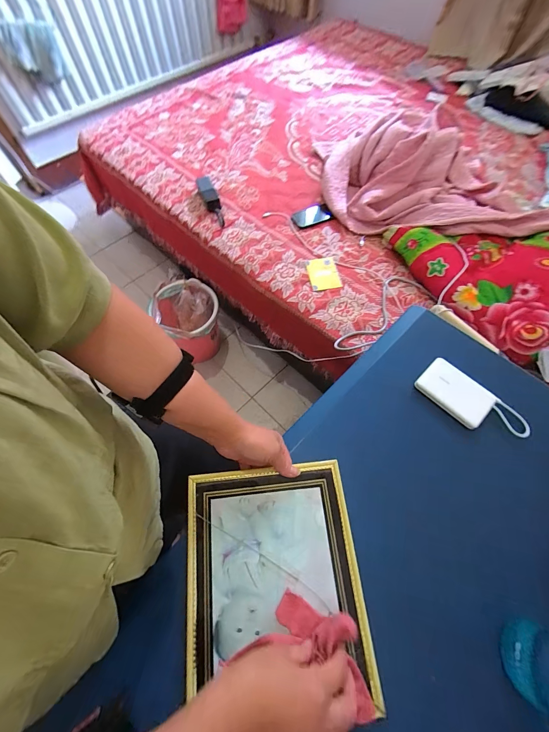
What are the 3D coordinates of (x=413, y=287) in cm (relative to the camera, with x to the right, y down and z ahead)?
(45.6, -26.0, 97.9)

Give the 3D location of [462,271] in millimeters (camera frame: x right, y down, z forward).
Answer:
(572, -286, 904)

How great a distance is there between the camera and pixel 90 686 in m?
0.314

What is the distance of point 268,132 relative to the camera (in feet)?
4.892

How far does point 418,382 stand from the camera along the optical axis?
0.491 meters

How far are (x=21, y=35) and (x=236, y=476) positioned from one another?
8.960ft

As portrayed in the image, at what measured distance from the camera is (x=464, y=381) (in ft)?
1.612

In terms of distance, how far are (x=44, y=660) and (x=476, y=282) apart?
3.797 feet

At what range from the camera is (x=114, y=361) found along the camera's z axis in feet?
0.952

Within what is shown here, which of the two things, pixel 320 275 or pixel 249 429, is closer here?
pixel 249 429

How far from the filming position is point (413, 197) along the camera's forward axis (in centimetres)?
108.8

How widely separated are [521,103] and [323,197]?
149.2cm

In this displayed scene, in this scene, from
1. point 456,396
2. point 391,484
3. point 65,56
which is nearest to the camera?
point 456,396

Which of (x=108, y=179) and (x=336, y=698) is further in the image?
(x=108, y=179)

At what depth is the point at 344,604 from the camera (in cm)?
34.8

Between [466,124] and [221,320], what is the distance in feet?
5.433

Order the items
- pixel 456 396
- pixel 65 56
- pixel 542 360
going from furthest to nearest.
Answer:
pixel 65 56
pixel 542 360
pixel 456 396

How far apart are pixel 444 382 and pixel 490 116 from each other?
2018mm

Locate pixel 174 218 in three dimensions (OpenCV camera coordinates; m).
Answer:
(-0.403, -0.594, 1.198)

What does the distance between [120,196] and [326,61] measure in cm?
174.8

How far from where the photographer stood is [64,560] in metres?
0.202

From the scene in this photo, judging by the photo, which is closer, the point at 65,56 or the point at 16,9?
the point at 16,9

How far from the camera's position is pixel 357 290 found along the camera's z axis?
3.211 feet
